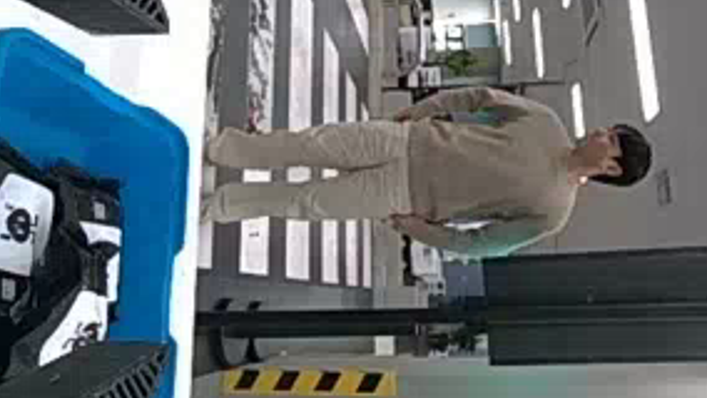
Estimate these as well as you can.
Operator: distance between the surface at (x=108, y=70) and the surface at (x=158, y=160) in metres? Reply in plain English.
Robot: I get 0.11 metres.
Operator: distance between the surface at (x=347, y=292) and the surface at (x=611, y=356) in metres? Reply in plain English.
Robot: I get 3.73 metres.
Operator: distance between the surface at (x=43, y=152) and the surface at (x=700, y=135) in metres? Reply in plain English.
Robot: I get 4.02 metres.
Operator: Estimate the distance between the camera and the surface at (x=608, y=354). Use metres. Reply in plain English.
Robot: Somewhere near 1.64 metres.
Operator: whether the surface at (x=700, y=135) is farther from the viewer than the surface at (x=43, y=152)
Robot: Yes.
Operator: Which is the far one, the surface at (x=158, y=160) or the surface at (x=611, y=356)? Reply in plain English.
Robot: The surface at (x=611, y=356) is the more distant one.
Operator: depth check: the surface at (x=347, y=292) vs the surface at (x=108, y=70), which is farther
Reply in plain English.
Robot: That's the surface at (x=347, y=292).
